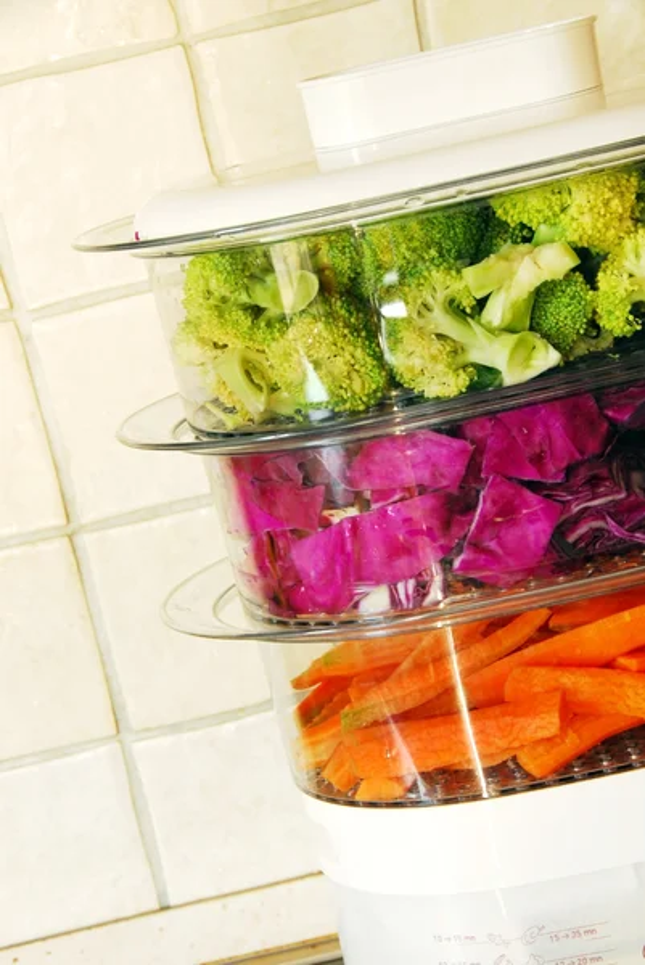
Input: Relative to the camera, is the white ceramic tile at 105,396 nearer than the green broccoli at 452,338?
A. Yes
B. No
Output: B.
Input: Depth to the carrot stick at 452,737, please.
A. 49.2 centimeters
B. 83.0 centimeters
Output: B.
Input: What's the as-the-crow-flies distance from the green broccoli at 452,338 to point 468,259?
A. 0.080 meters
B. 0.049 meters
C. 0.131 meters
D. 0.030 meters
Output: D.
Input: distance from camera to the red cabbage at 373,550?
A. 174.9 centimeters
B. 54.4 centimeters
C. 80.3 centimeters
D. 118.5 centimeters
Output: C.
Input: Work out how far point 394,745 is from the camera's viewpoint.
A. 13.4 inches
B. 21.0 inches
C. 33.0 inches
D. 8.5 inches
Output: C.
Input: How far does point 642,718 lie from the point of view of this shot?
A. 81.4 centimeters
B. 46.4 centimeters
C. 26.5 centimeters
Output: A.
